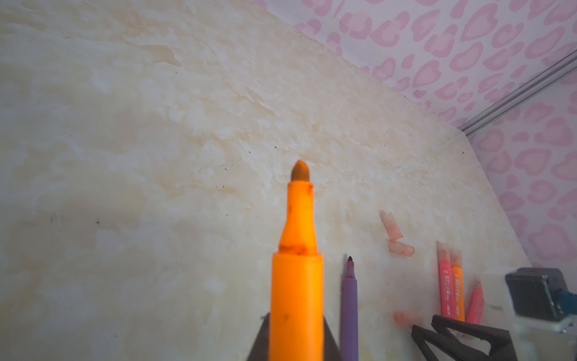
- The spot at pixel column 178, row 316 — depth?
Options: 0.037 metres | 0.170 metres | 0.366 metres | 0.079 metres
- 0.170 metres
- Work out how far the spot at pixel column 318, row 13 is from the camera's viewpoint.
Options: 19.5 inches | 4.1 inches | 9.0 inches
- 19.5 inches
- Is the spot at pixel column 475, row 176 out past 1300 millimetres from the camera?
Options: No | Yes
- No
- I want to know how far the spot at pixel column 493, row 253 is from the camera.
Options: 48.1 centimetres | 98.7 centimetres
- 48.1 centimetres
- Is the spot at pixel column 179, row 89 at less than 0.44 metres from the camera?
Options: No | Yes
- Yes
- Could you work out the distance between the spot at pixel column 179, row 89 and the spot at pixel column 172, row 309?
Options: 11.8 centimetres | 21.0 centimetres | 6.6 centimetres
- 21.0 centimetres
